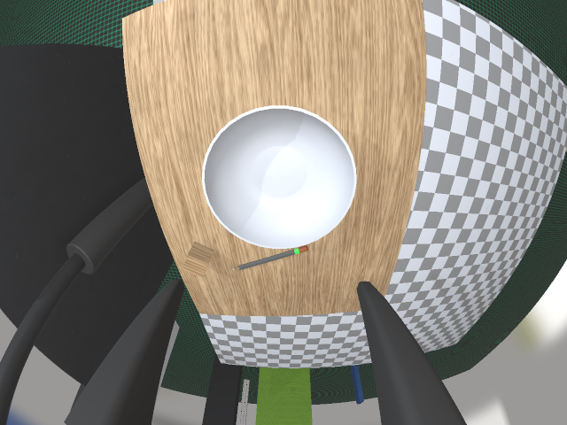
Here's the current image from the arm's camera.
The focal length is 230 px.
How far does the camera sit from the block @ (198, 259) (cm)? Digits only.
32.3

How far apart are the block @ (198, 259) and the bowl @ (279, 177) in real space, point to point (cm)? Digits only.
17.1

How far is pixel (499, 248) to the pencil @ (272, 258) (cm)? Digits only.
52.0

